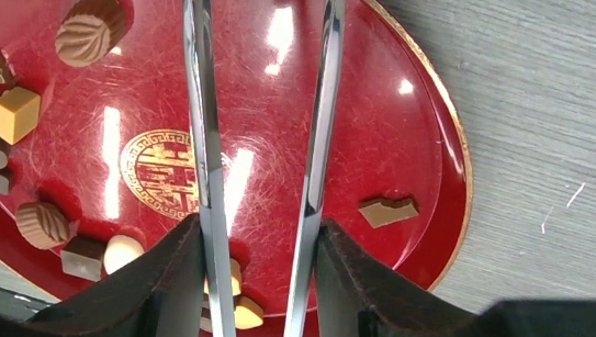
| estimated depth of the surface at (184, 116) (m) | 0.239 |
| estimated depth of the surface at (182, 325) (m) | 0.097 |
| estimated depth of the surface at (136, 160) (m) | 0.263 |
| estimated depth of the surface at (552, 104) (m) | 0.215 |
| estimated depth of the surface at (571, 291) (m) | 0.296 |
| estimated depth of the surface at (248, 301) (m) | 0.336 |
